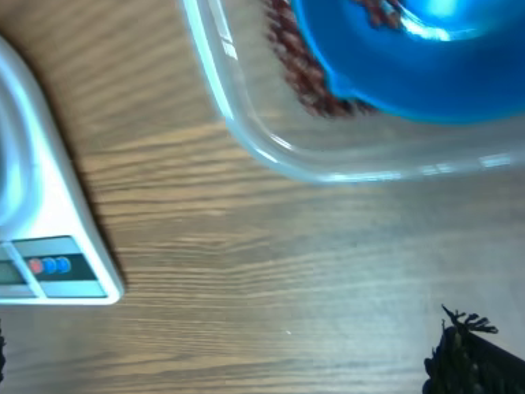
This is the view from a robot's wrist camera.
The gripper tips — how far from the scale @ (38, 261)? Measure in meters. 0.27 m
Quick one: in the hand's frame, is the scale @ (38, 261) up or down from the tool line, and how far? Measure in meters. 0.11 m down
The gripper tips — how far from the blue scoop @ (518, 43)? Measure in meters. 0.13 m
